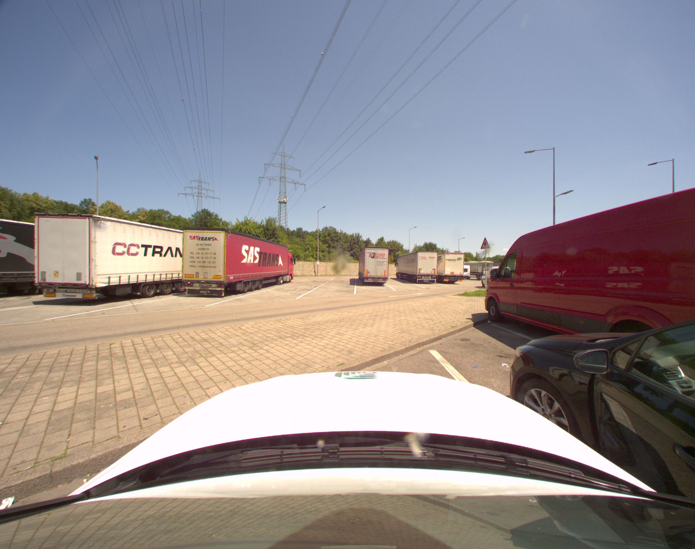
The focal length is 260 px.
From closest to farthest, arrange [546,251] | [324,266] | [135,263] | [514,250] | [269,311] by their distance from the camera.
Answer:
[546,251], [514,250], [269,311], [135,263], [324,266]

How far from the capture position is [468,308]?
32.7ft

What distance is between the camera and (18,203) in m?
72.4

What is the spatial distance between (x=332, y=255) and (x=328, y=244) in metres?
2.90

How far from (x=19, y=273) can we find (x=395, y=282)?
2996 cm

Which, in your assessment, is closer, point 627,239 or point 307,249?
point 627,239

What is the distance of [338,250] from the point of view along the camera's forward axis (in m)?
56.9

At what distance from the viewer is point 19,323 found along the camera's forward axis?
8.25 meters

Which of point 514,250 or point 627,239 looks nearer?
point 627,239

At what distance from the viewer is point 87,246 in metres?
11.3

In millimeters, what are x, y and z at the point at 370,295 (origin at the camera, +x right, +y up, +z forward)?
(1219, -1491, 17904)

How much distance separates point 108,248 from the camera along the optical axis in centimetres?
1214

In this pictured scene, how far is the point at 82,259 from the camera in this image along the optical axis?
11.4 metres

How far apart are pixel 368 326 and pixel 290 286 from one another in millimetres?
18467

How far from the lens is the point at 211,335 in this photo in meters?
5.81

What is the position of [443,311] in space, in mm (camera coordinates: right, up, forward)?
(3309, -1357, 9404)

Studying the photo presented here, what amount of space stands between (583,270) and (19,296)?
79.9ft

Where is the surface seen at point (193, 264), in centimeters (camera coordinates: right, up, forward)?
(-921, 45, 1507)

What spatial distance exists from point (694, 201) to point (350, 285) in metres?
24.5

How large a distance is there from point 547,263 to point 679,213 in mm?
2427

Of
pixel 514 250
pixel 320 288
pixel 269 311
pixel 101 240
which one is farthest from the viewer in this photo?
pixel 320 288

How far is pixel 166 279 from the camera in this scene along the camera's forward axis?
15875 millimetres

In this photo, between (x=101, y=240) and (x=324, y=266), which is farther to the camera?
(x=324, y=266)
